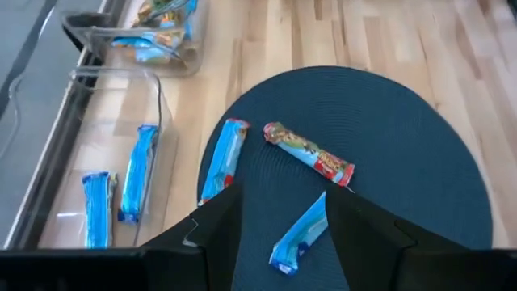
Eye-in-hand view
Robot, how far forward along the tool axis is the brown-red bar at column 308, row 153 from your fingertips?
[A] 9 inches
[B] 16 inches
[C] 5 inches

A

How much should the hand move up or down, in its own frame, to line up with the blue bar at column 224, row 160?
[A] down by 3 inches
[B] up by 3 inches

A

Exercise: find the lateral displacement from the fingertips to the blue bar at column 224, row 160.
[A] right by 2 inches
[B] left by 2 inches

B

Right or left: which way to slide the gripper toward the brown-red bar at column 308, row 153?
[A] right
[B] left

A

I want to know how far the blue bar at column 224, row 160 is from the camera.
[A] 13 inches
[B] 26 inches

A

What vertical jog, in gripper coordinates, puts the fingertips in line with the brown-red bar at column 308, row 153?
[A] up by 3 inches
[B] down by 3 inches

B

